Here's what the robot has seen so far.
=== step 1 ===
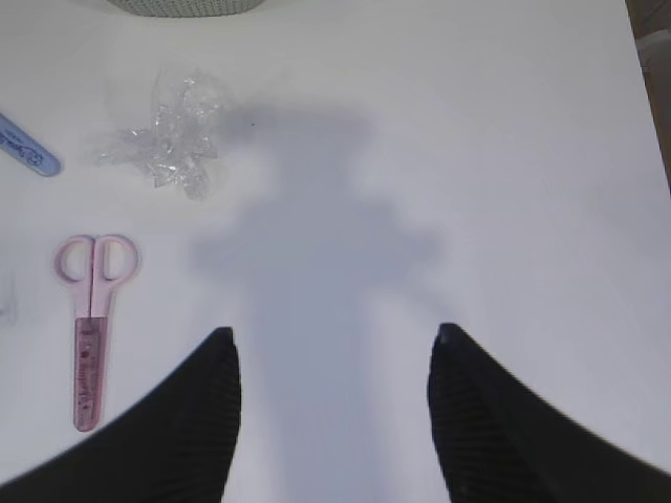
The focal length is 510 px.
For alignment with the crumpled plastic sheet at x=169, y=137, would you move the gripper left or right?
Left
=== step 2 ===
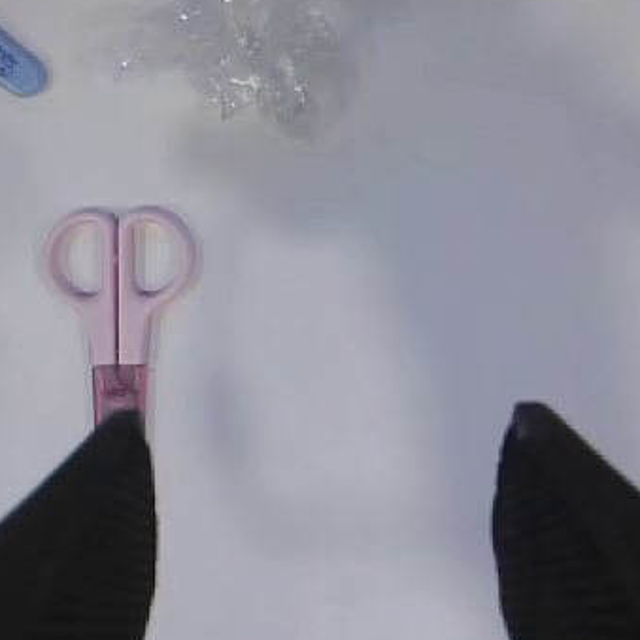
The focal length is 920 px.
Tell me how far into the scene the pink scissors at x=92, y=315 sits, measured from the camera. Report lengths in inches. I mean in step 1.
13.1 in
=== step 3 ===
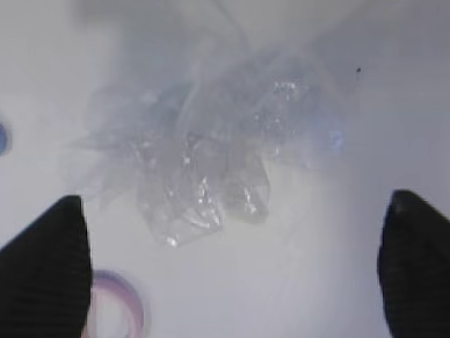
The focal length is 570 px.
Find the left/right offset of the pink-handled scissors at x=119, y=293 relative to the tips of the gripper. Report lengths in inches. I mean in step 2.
2.6 in left
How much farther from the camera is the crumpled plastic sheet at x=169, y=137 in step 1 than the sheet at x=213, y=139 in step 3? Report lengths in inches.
6.2 in
